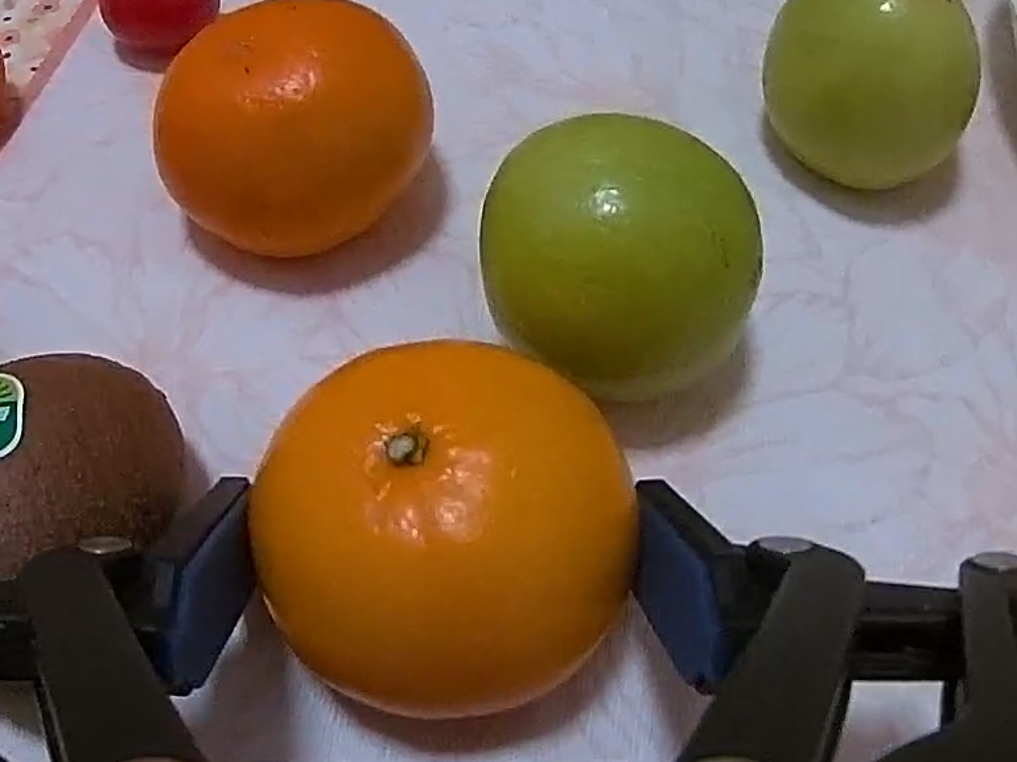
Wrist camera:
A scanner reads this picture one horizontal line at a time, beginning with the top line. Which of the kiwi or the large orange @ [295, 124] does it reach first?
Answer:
the large orange
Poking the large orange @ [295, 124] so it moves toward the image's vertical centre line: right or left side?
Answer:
left
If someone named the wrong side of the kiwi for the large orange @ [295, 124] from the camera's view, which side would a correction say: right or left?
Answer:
right
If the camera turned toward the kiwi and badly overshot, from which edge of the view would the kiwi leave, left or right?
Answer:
right
